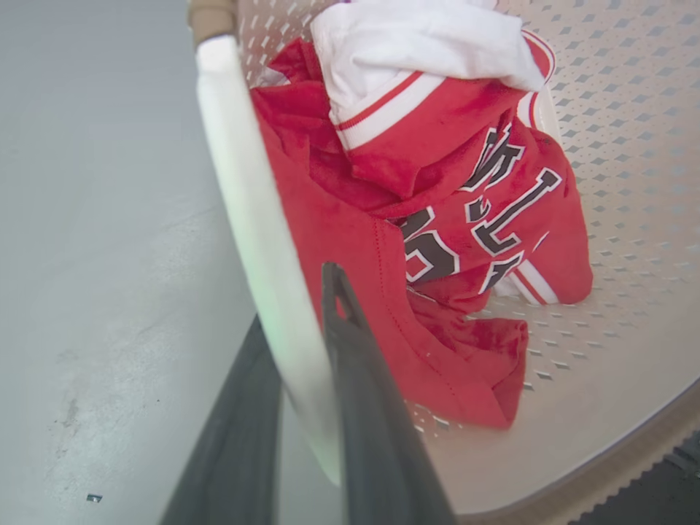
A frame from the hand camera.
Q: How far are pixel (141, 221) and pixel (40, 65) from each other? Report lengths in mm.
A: 147 mm.
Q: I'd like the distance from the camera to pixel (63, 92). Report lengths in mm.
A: 259 mm.
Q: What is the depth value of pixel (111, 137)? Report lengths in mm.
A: 270 mm.
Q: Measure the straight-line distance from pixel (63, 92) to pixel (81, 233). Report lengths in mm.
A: 115 mm.
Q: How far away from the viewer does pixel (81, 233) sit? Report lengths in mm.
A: 267 mm.
